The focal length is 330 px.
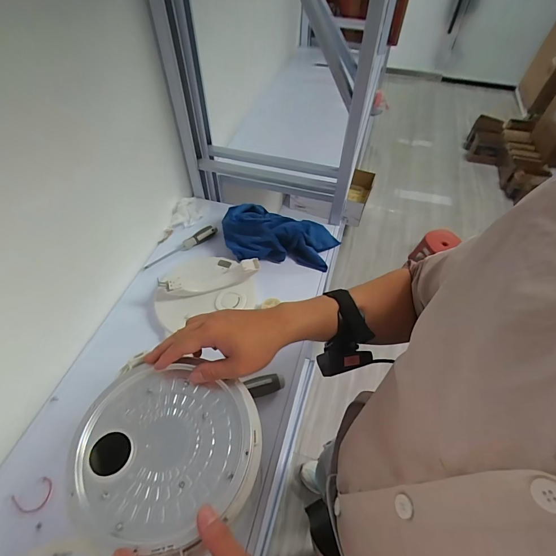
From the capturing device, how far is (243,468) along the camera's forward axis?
0.341 metres

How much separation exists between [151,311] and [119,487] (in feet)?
1.287

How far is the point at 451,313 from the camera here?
0.277m

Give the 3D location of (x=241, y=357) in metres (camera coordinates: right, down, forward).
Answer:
(-0.041, 0.090, 0.375)

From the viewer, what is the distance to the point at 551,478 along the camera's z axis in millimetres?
161

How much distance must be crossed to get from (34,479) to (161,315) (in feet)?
1.017

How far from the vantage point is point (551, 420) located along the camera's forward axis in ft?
0.568

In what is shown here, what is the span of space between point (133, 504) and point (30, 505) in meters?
0.281

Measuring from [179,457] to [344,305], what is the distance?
0.257 m

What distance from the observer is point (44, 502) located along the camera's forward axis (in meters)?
0.481

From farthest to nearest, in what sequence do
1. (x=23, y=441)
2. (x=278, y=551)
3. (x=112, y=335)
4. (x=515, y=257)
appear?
(x=278, y=551), (x=112, y=335), (x=23, y=441), (x=515, y=257)

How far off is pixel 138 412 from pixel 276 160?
0.685 meters

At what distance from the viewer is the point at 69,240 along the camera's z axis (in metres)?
0.811

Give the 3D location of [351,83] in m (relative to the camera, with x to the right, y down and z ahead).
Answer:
(0.142, -0.378, 0.644)

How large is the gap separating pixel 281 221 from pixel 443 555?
2.053 ft

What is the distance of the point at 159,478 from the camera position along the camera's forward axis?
0.340 metres

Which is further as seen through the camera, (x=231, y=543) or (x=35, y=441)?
(x=35, y=441)

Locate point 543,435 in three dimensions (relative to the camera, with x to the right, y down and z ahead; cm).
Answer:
(13.8, 8.2, 17.3)

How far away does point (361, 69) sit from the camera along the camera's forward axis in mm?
618

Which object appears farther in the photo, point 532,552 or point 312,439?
point 312,439

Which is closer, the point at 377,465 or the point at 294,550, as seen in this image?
the point at 377,465

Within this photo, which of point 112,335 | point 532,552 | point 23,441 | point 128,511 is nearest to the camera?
point 532,552

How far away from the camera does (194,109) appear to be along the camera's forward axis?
791 mm
